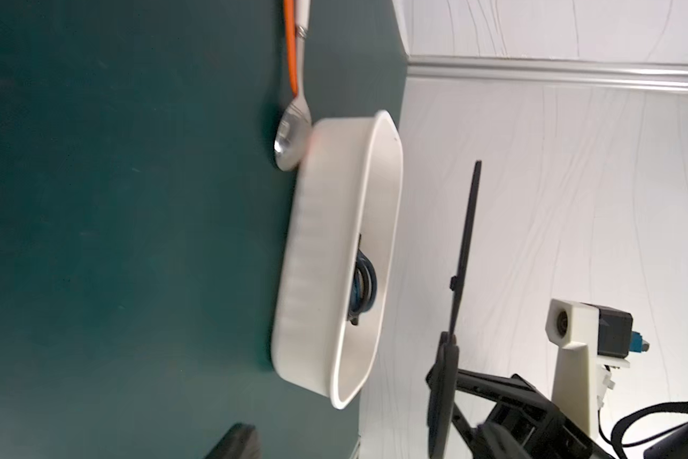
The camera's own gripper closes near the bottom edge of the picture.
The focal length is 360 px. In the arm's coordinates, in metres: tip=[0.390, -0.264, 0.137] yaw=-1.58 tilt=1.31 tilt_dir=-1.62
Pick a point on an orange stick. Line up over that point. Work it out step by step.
Orange stick: pixel (290, 31)
Where the gripper would land: (21, 354)
Offset right in the image ≈ 0.205 m
Offset up in the image ≈ 0.090 m
Image right, in the arm's axes = (cos(yaw), sin(yaw)) = (cos(-1.58), sin(-1.58)) = (-0.009, -1.000)
Image up, in the arm's axes = (-sin(yaw), cos(yaw)) = (1.000, -0.009)
Move = offset right · image right + offset up · image up = 0.205 · (-0.009, -1.000) + 0.090 · (1.000, -0.009) = (0.088, -0.206) m
Goal = tip + move = (0.390, -0.264) + (0.088, -0.206) = (0.478, -0.470) m
Length of the move = √(0.088² + (-0.206)²) = 0.224 m
Lined up already (within 0.02 m)? 0.224 ≥ 0.02, so no
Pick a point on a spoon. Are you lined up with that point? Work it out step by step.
Spoon: pixel (296, 120)
Where the gripper would land: (21, 354)
Offset right in the image ≈ 0.199 m
Offset up in the image ≈ 0.035 m
Image right, in the arm's axes = (cos(yaw), sin(yaw)) = (cos(-1.58), sin(-1.58)) = (-0.009, -1.000)
Image up, in the arm's axes = (-sin(yaw), cos(yaw)) = (1.000, -0.009)
Move = offset right · image right + offset up · image up = 0.199 · (-0.009, -1.000) + 0.035 · (1.000, -0.009) = (0.033, -0.199) m
Goal = tip + move = (0.390, -0.264) + (0.033, -0.199) = (0.423, -0.463) m
Length of the move = √(0.033² + (-0.199)²) = 0.202 m
Lined up (within 0.02 m)? 0.202 ≥ 0.02, so no
